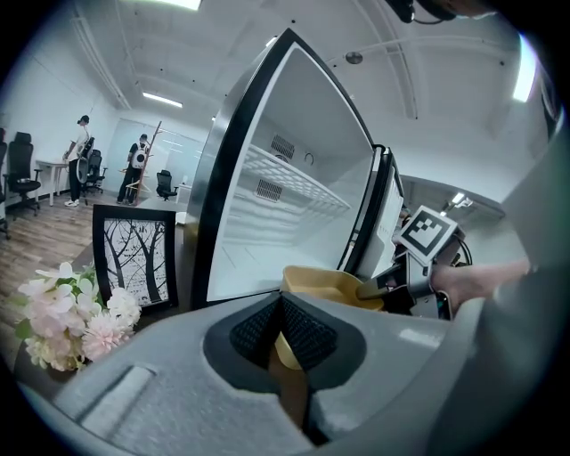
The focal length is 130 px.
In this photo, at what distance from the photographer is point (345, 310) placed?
73 mm

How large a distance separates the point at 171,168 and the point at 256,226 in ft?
15.49

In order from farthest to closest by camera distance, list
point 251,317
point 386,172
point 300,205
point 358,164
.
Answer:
1. point 300,205
2. point 358,164
3. point 386,172
4. point 251,317

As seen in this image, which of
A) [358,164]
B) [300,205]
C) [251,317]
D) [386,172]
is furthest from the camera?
[300,205]

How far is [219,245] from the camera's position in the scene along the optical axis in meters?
0.15

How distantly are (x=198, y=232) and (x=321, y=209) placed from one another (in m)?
0.42

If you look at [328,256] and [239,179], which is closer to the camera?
[239,179]

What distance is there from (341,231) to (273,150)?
0.33 meters

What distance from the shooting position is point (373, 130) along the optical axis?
6.993 feet

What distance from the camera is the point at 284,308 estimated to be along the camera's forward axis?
0.313ft

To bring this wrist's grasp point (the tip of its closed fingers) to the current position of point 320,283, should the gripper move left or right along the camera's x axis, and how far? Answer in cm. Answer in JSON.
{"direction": "right", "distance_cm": 6.6}

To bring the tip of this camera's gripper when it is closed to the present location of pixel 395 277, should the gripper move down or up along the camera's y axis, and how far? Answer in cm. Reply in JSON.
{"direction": "down", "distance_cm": 2.2}

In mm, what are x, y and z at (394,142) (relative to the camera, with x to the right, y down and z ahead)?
(2131, -1591, 1881)

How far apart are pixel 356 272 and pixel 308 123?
0.48m

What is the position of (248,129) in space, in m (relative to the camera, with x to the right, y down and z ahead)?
(-0.038, -0.109, 0.130)

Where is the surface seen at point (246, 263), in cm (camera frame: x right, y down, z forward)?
(-8.2, 8.4, 29.2)

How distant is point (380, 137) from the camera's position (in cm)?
205.5

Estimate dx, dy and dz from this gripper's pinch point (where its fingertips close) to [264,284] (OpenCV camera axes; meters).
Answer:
(-0.041, 0.057, 0.130)

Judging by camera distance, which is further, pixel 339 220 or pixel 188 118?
pixel 188 118

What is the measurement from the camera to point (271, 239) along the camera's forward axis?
47.7 centimetres

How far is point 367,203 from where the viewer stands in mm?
386

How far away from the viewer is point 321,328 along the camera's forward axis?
2.43 inches

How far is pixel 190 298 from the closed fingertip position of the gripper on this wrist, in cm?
14.7

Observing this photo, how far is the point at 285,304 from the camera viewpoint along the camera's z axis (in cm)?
9.5

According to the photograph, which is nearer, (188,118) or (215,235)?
(215,235)

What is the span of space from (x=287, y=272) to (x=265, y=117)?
1.344 ft

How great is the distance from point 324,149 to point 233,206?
0.37m
